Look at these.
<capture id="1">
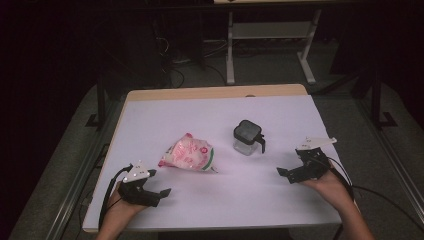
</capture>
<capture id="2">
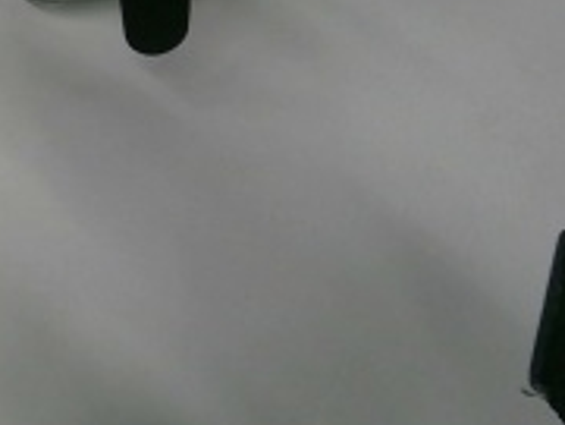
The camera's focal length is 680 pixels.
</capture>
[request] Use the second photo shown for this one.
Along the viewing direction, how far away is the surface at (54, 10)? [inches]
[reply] Roughly 7.3in
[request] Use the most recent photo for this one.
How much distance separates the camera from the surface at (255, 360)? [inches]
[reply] Roughly 5.9in
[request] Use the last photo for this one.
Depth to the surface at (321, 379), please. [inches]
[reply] Roughly 5.9in
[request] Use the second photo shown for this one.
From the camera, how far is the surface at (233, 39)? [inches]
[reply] Roughly 7.5in
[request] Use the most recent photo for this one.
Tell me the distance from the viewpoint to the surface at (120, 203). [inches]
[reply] Roughly 6.4in
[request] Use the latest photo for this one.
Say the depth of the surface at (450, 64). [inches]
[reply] Roughly 7.8in
